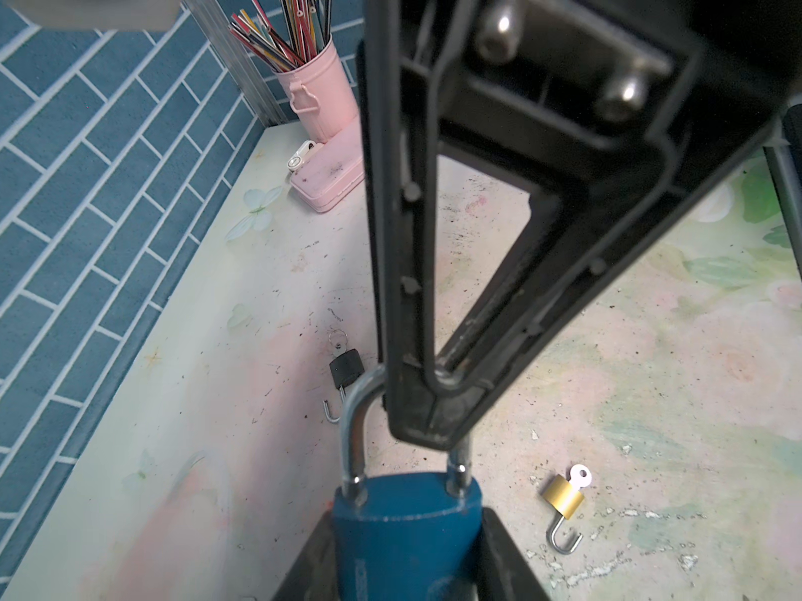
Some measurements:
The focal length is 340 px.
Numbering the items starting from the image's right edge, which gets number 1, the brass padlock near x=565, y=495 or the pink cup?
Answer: the brass padlock
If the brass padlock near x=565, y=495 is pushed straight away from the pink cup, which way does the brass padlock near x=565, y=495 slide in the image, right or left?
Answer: right
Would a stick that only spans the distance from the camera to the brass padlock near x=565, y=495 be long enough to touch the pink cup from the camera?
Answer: no
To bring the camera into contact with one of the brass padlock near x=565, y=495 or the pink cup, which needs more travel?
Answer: the pink cup
